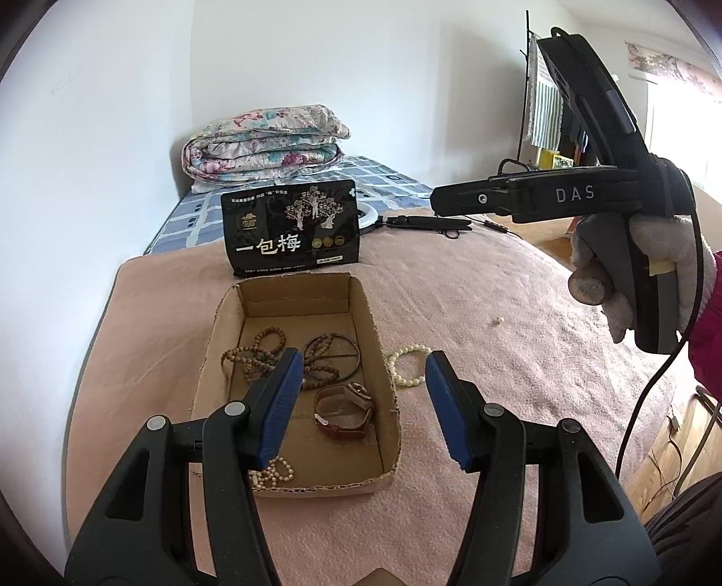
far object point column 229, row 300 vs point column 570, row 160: point column 570, row 160
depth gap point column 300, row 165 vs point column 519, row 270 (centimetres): 62.5
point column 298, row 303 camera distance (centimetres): 37.3
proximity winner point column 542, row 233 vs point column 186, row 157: point column 186, row 157
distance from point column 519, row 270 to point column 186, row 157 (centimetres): 118.5
